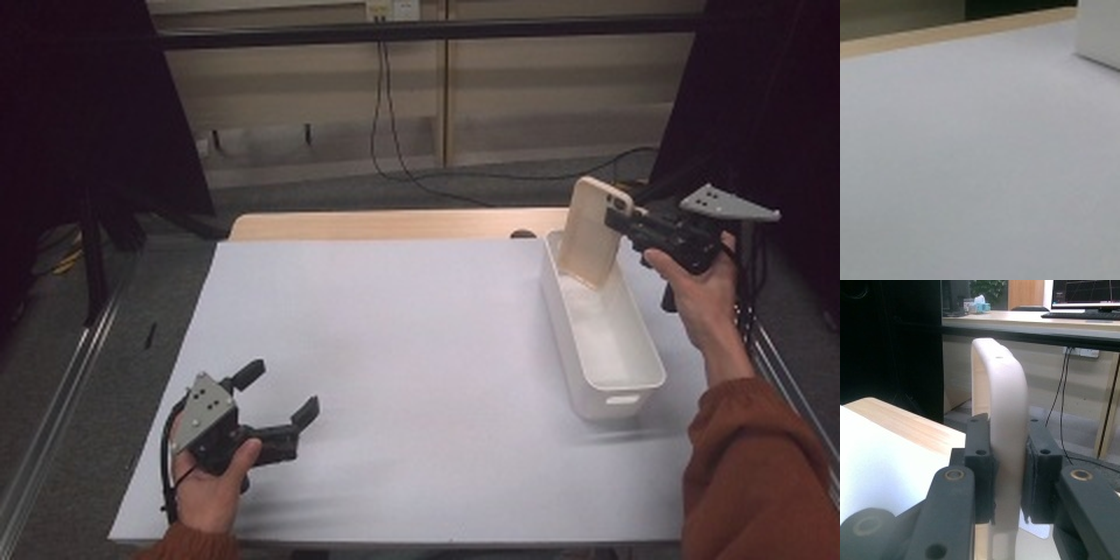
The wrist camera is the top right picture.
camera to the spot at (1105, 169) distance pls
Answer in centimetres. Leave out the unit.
32.8
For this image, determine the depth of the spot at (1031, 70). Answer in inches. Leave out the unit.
18.4
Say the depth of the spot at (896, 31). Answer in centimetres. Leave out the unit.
181.1
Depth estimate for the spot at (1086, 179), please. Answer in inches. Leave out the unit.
12.5
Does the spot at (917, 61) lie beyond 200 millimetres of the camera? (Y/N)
Y.
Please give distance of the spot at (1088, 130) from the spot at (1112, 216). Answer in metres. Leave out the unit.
0.102
